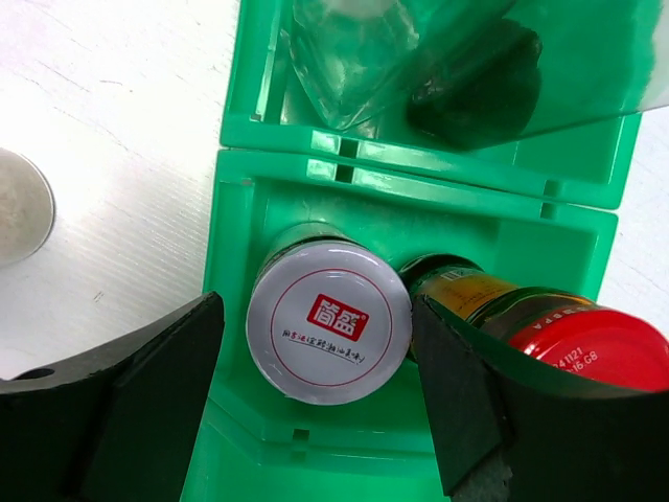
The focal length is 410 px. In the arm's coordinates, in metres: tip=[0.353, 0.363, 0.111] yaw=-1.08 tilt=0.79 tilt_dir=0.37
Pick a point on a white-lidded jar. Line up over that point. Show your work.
White-lidded jar: pixel (328, 316)
Where the gripper would land: (317, 302)
Error right in the image ≈ 0.004 m
Error up in the image ≈ -0.005 m
Image right, in the arm's axes = (cos(yaw), sin(yaw)) = (cos(-1.08), sin(-1.08)) = (0.471, -0.882)
Image up, in the arm's axes = (-sin(yaw), cos(yaw)) = (0.882, 0.471)
Move = error right * image right + error up * image up = 0.004 * (0.471, -0.882) + (-0.005) * (0.882, 0.471) = (-0.003, -0.006) m
Goal = tip + move = (0.353, 0.363) + (-0.003, -0.006) = (0.350, 0.357) m
Length of the move = sqrt((-0.003)^2 + (-0.006)^2) = 0.007 m
Lined up before moving (within 0.02 m)? 0.007 < 0.02, so yes
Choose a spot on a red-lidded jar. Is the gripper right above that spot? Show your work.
Red-lidded jar: pixel (591, 340)
Where the gripper would land: (317, 302)
Error right in the image ≈ 0.076 m
Error up in the image ≈ -0.003 m
Image right, in the arm's axes = (cos(yaw), sin(yaw)) = (cos(-1.08), sin(-1.08)) = (0.471, -0.882)
Image up, in the arm's axes = (-sin(yaw), cos(yaw)) = (0.882, 0.471)
Move = error right * image right + error up * image up = 0.076 * (0.471, -0.882) + (-0.003) * (0.882, 0.471) = (0.033, -0.068) m
Goal = tip + move = (0.353, 0.363) + (0.033, -0.068) = (0.386, 0.295) m
Length of the move = sqrt(0.033^2 + (-0.068)^2) = 0.076 m
Lined up (within 0.02 m)? 0.076 >= 0.02, so no
